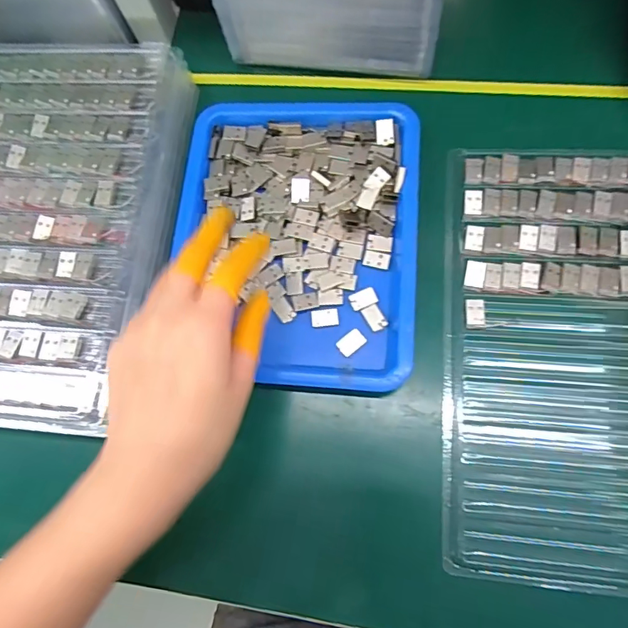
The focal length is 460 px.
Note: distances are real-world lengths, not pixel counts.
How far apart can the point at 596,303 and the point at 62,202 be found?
1.244 feet

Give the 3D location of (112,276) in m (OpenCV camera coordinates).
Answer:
(-0.139, -0.026, 0.315)

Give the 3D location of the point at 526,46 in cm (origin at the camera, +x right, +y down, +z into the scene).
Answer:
(20.8, -26.2, 44.6)

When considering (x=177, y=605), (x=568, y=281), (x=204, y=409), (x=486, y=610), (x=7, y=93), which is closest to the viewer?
(x=204, y=409)

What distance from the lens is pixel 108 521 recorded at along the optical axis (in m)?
0.214

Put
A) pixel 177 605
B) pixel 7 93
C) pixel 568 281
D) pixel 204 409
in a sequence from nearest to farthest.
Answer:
pixel 204 409
pixel 568 281
pixel 7 93
pixel 177 605

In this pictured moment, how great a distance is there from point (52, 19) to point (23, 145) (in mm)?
235

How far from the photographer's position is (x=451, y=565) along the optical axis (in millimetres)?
279

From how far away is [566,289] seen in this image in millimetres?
311

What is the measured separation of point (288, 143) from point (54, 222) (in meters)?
0.181

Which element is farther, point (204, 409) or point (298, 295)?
point (298, 295)

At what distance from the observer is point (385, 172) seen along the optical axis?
33.7 centimetres

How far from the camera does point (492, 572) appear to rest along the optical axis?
28.0cm

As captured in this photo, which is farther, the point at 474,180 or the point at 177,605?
the point at 177,605

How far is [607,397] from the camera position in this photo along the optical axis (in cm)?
29.9

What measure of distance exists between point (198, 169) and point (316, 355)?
6.69 inches

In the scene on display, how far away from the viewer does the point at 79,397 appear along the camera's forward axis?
28.5cm

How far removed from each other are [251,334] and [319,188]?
141mm

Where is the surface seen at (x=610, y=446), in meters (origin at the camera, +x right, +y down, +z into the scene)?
(0.190, 0.085, 0.292)

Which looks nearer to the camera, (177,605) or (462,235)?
(462,235)

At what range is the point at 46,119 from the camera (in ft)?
1.151

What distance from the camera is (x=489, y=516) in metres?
0.280

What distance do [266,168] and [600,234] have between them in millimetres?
247
